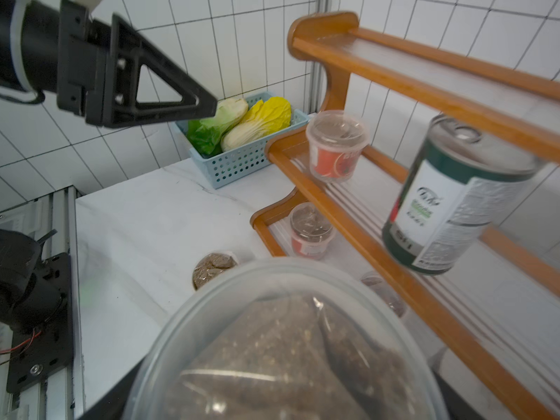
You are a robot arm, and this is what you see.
What's the depth to point <327, 178> in cm? Digits only.
=> 32.1
What distance is the dark green tin can @ <457, 197> from the camera at in cm? Digits only.
=> 16.8
Compute the depth of point <330, 132> in camera coordinates. Give it in cm. Digits only.
=> 30.0
I want to know how far point <484, 161> is from the camera. Give it in cm. Digits only.
=> 15.7
Can you tell me which is farther away, point <556, 107> or point <8, 205>?
=> point <8, 205>
Work out how far point <526, 178> is from the camera's viewpoint. Give it in cm. Digits only.
=> 15.2
